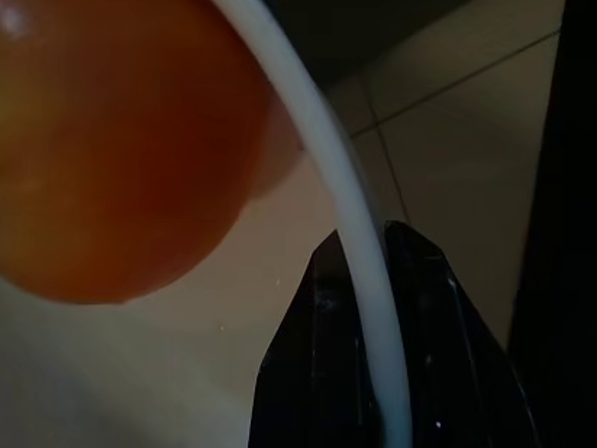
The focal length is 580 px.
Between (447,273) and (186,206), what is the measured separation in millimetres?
49

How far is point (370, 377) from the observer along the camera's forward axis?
7.3 centimetres

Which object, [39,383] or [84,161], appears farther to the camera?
[39,383]

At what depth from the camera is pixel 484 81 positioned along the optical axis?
0.847m

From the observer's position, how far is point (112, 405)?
162 mm

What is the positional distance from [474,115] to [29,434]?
0.809 m

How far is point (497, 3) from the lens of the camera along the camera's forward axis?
0.819 metres

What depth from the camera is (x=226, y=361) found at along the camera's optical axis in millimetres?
148

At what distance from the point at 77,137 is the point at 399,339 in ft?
0.189

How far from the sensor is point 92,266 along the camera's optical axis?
10.5 cm

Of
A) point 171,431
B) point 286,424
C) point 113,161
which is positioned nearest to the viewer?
point 286,424

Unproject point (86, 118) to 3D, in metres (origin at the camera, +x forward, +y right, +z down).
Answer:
(0.090, -0.033, -0.016)

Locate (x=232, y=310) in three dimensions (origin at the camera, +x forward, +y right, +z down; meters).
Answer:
(0.144, -0.016, 0.021)

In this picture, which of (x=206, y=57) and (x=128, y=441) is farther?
(x=128, y=441)

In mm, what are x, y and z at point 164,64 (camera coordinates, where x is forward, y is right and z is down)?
(92, -21, -25)

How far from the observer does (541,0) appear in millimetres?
782

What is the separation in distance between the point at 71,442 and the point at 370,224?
126 millimetres

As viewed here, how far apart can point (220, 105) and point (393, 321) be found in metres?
0.048

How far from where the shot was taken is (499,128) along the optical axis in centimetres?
84.3

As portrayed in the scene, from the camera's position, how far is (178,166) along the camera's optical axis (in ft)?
0.328

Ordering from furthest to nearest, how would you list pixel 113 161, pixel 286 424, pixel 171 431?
pixel 171 431
pixel 113 161
pixel 286 424

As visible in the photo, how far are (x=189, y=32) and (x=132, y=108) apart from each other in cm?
1.5
